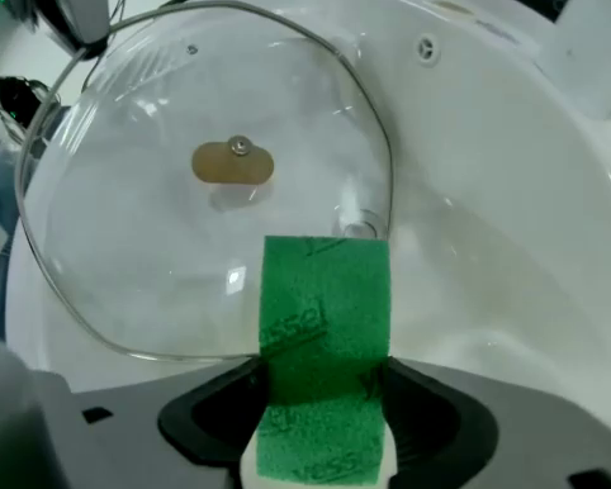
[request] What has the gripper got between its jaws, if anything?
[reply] The gripper is holding a green scouring sponge.
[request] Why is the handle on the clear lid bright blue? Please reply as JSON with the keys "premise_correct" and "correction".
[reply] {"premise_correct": false, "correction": "The handle on the clear lid is tan or light brown, not bright blue."}
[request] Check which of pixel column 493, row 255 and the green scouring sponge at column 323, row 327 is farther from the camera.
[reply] Comparing the green scouring sponge at column 323, row 327 and pixel column 493, row 255, the more distant object is pixel column 493, row 255.
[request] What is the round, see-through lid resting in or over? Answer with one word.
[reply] Sink
